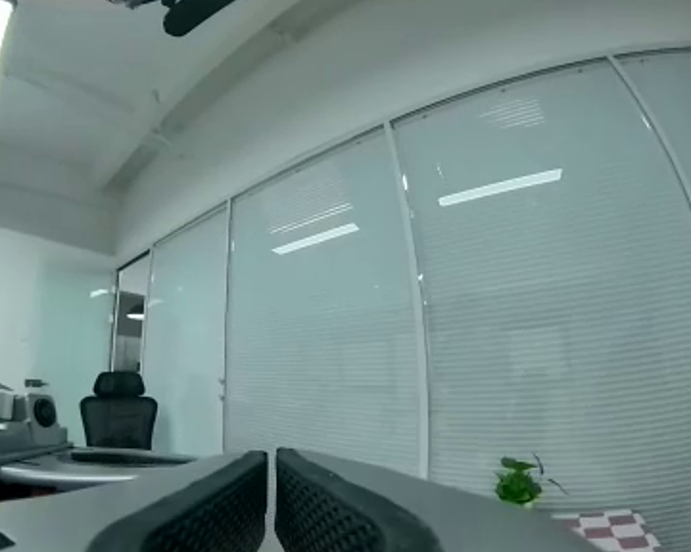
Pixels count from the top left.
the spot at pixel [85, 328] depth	2.18 meters
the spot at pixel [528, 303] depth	0.95 meters
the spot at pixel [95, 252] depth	2.46 meters
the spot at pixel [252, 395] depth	1.37 meters
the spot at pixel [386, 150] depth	1.36 meters
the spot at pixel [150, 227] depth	2.34 meters
